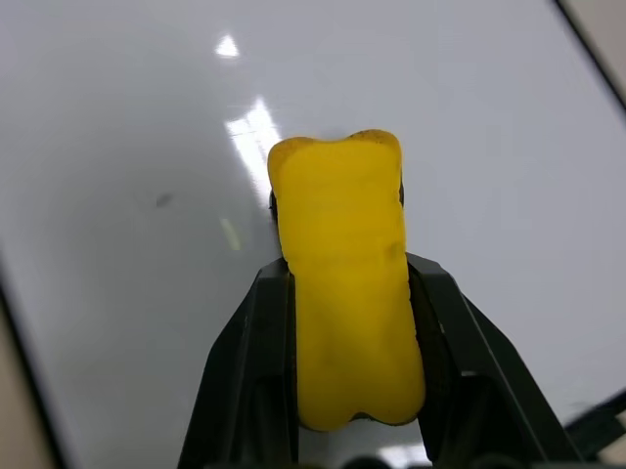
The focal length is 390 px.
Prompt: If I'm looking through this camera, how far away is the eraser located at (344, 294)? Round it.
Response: 8 centimetres.

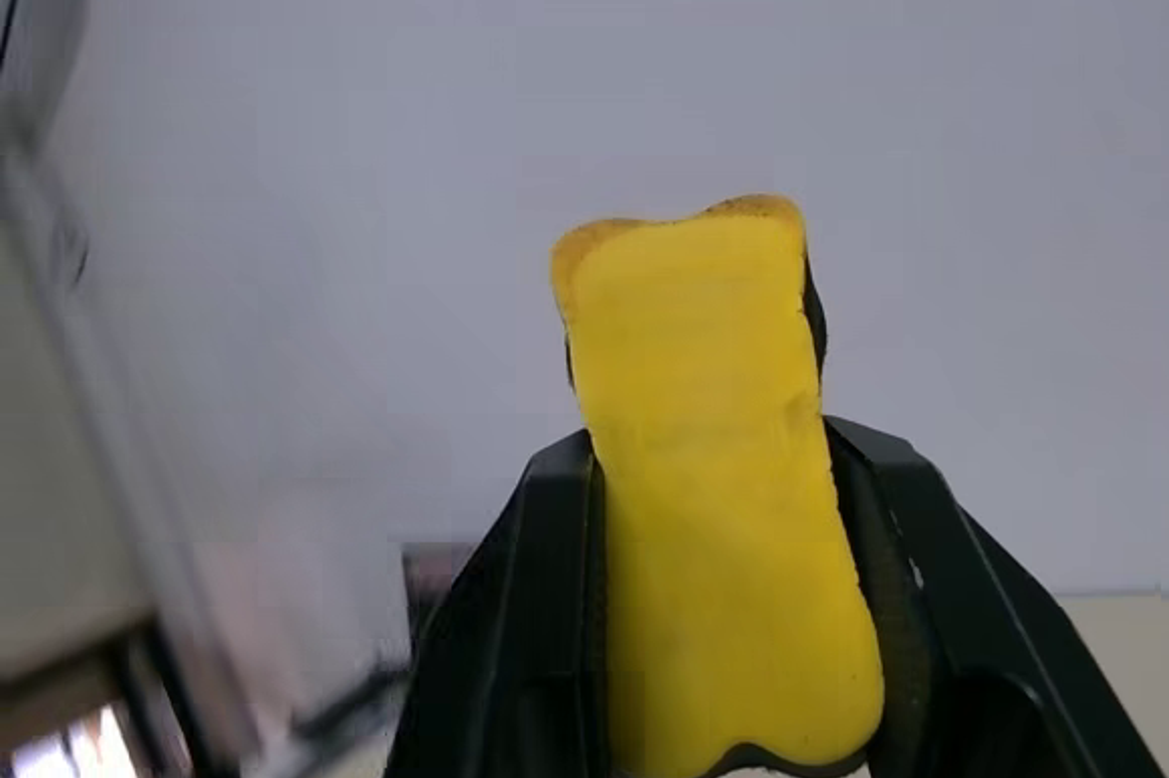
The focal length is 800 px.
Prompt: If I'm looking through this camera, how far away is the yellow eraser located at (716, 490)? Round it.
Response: 8 centimetres.

